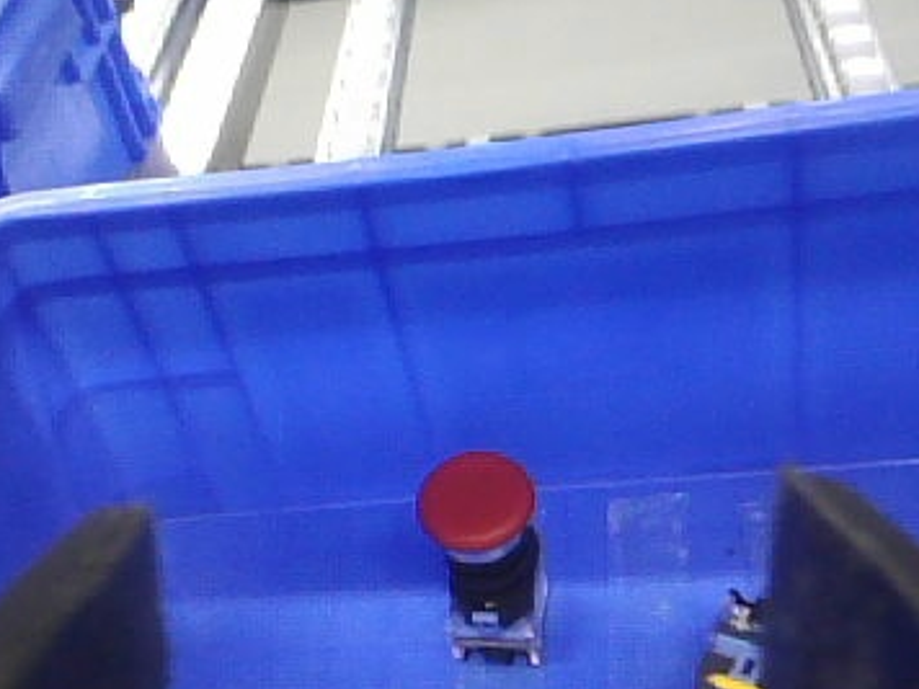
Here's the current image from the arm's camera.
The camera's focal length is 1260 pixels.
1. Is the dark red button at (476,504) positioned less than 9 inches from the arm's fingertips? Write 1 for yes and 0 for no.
0
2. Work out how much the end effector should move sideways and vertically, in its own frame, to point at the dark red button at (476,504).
0.4 inches to the right; 5.9 inches down
